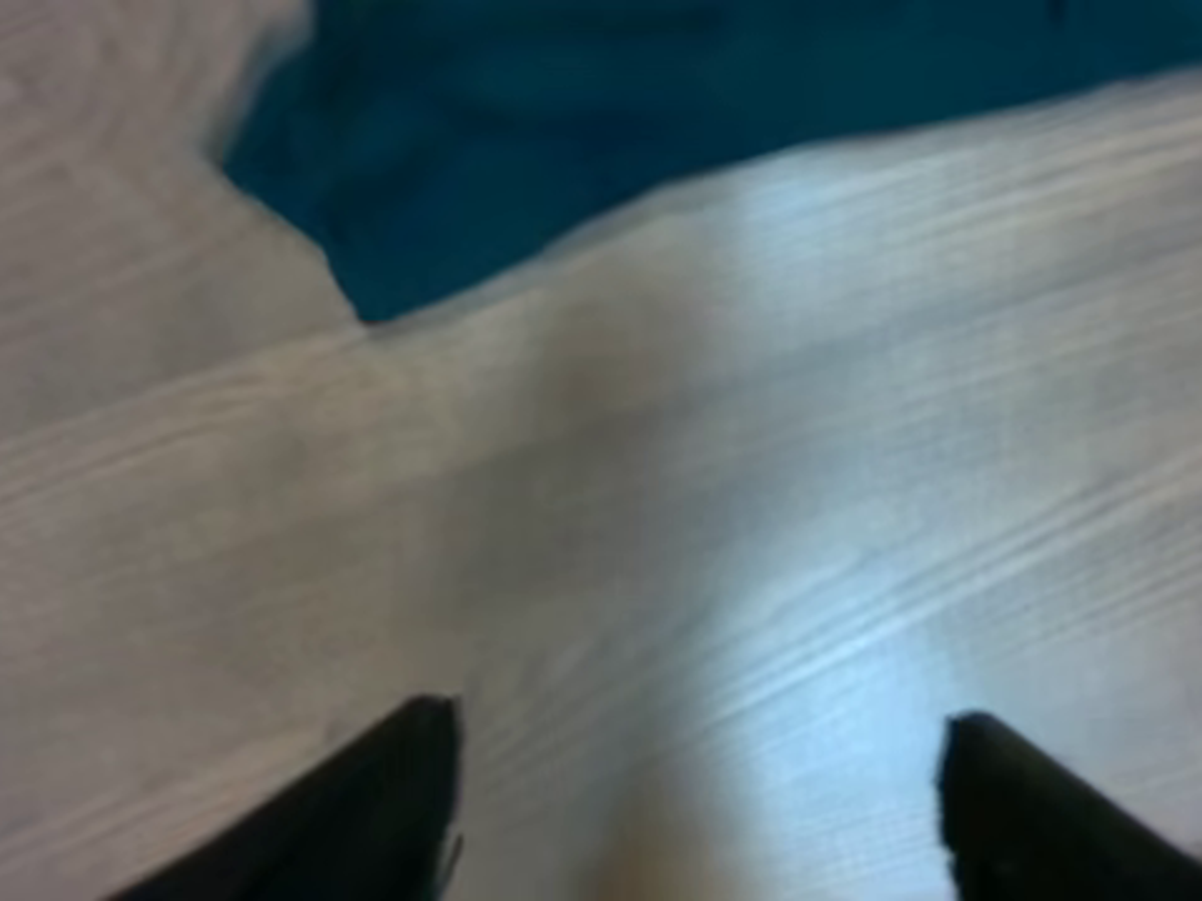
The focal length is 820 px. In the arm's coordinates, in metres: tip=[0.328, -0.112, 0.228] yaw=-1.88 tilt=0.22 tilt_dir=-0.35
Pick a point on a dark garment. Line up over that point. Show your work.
Dark garment: pixel (467, 121)
Where the gripper would land: (700, 395)
Gap right in the picture ≈ -0.081 m
Gap up in the picture ≈ 0.100 m
Picture right, in the arm's axes = (cos(yaw), sin(yaw)) = (cos(-1.88), sin(-1.88)) = (-0.304, -0.953)
Picture up, in the arm's axes = (-sin(yaw), cos(yaw)) = (0.953, -0.304)
Move = gap right × picture right + gap up × picture up = -0.081 × (-0.304, -0.953) + 0.100 × (0.953, -0.304) = (0.120, 0.047) m
Goal = tip + move = (0.328, -0.112) + (0.120, 0.047) = (0.448, -0.065) m
Length of the move = √(0.120² + 0.047²) = 0.129 m
Lined up before moving (within 0.02 m)? 0.129 ≥ 0.02, so no
